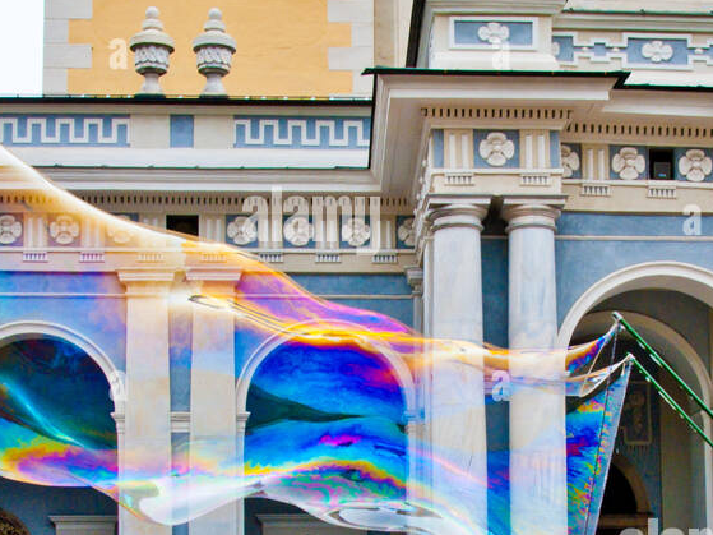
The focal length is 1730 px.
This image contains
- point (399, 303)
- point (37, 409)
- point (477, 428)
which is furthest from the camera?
point (399, 303)

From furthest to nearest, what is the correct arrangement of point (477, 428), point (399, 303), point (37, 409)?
point (399, 303) → point (477, 428) → point (37, 409)

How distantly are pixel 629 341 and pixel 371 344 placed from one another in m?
9.51

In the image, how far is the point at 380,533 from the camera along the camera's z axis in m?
29.7

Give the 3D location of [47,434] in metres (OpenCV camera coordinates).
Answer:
(-3.30, 1.78, 18.37)

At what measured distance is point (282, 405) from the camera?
2826 centimetres

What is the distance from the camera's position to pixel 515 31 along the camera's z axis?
85.2 feet

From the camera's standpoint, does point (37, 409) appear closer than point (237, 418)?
Yes

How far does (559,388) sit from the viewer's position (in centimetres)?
2255

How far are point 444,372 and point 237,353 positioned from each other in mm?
5079

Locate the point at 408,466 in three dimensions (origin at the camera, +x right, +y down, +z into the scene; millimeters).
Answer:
(562, 2143, 18629)

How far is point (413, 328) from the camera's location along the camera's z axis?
29.0 metres

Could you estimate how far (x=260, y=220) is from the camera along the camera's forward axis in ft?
96.3

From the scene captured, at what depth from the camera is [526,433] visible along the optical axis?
2440 centimetres

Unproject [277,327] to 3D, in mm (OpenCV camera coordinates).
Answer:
(-878, 665, 19166)

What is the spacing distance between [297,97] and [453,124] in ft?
23.1

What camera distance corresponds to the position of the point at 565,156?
85.9 feet

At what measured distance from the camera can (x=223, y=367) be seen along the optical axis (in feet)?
86.5

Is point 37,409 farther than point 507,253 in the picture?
No

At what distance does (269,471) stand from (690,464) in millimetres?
12828

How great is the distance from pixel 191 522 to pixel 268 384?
5014 mm

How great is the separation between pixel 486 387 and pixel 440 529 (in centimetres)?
684
